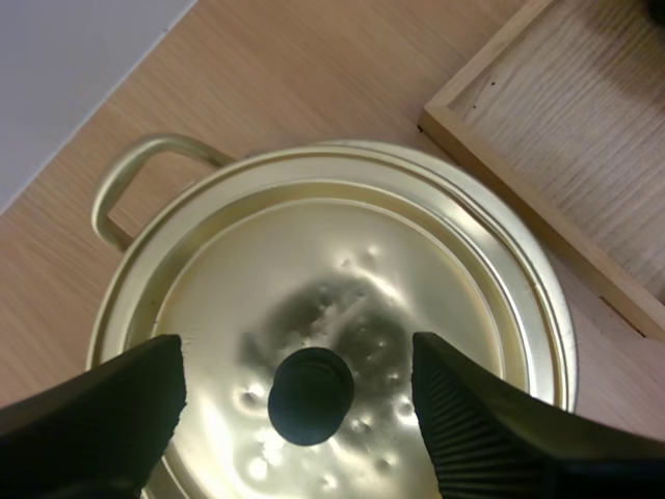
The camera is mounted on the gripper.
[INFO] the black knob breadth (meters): 0.025
